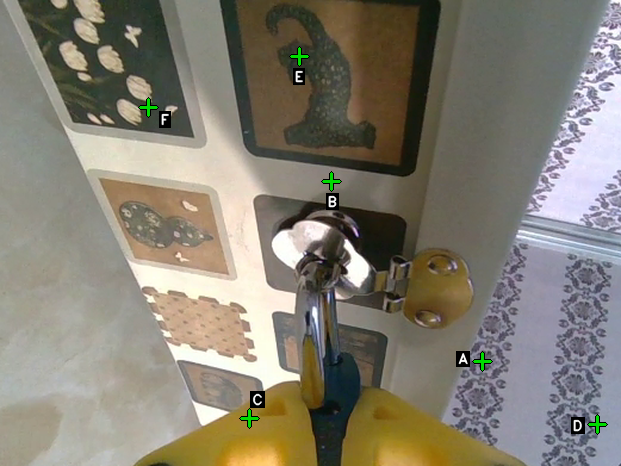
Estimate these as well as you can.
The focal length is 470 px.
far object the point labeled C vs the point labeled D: point labeled D
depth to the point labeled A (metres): 0.719
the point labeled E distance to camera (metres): 0.072
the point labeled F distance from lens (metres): 0.087
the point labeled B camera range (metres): 0.086
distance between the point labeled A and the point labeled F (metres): 0.734
